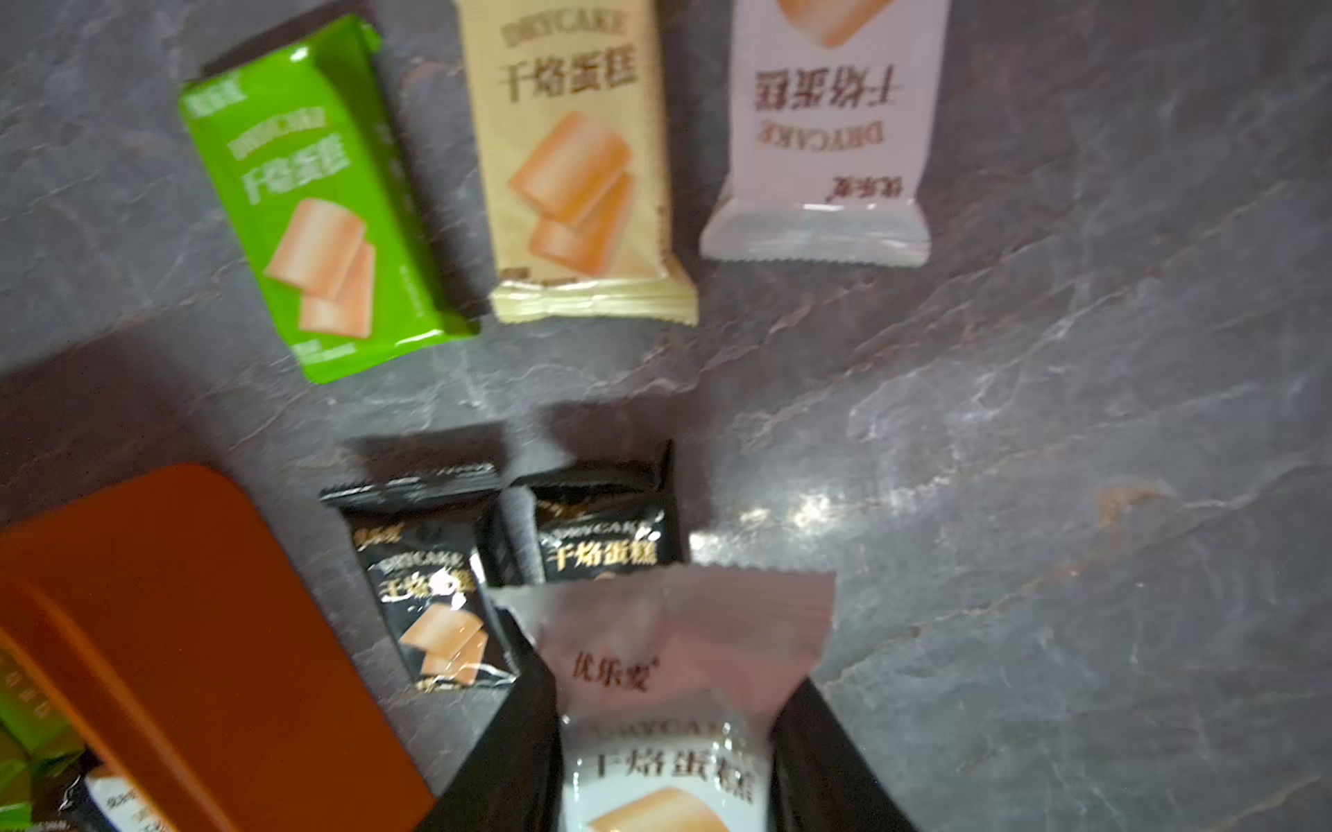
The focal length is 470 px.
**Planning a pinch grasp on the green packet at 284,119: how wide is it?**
It's about 4.5 cm across.

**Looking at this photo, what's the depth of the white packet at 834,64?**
It's roughly 9.9 cm from the lens.

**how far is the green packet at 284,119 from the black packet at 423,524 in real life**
I'd say 10.3 cm.

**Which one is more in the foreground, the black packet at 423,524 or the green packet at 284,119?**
That's the green packet.

